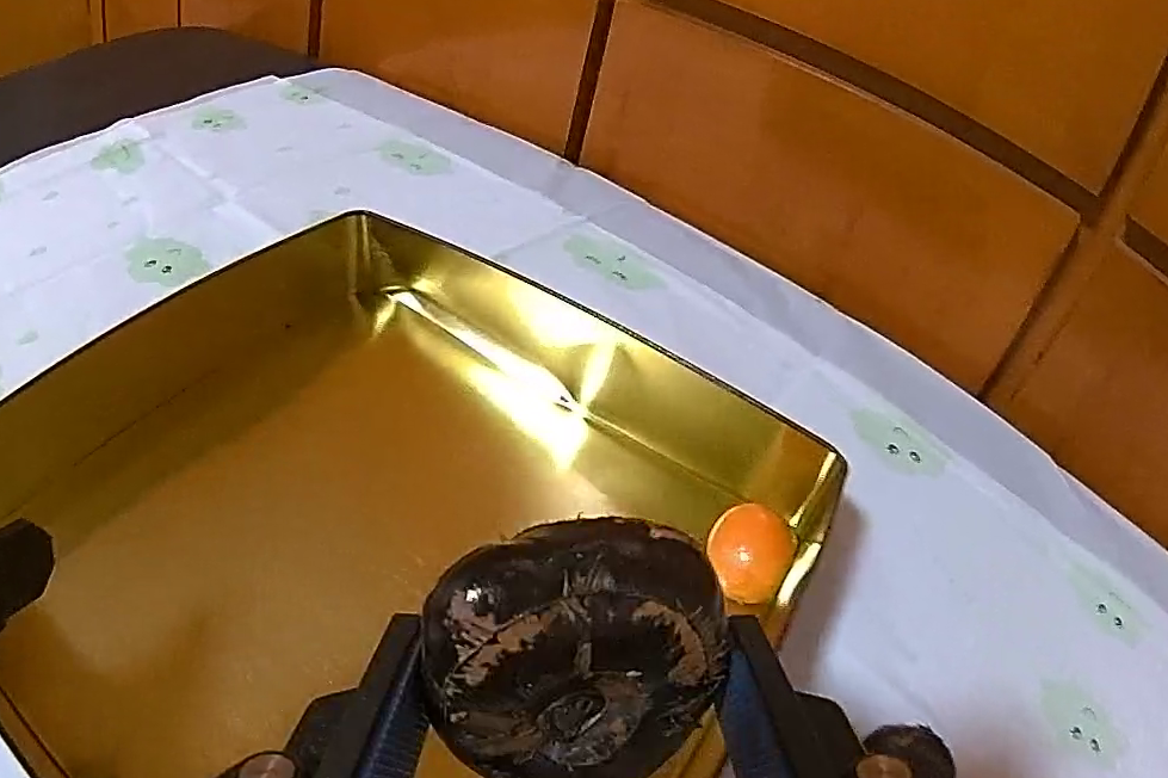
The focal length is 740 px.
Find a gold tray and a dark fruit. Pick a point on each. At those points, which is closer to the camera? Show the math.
Gold tray: at (253, 471), depth ≈ 29.1 cm
Dark fruit: at (572, 644), depth ≈ 9.5 cm
Compare the depths: 9.5 < 29.1
Closer to the camera: dark fruit
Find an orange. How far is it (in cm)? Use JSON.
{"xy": [751, 542], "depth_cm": 27.9}
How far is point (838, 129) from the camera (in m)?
0.44
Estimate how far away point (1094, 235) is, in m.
0.36
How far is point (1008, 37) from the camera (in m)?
0.34
